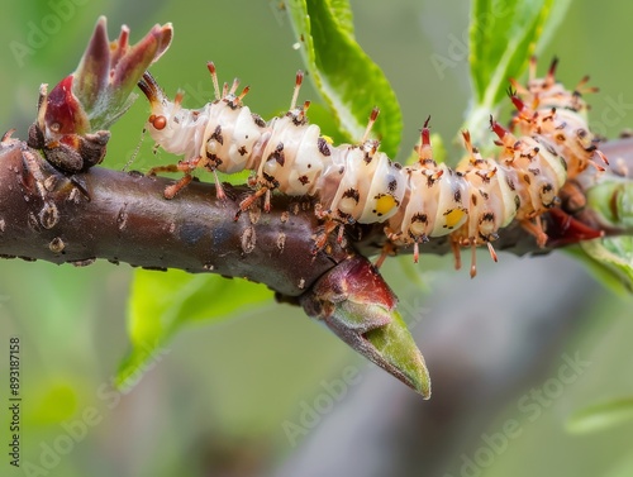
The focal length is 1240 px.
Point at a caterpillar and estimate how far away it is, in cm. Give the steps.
Pixel: (382, 180)
Endpoints: (155, 142), (603, 168)
Size in the image = sqrt((603 - 155)^2 + (168 - 142)^2) = 449 px
Real size: about 3.1 cm
Depth = focal length * real size / size in the image = 1240 * 3.1 / 449 = 8.6 cm
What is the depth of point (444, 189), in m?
0.086
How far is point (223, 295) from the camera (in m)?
0.102
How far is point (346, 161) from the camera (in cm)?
8.5
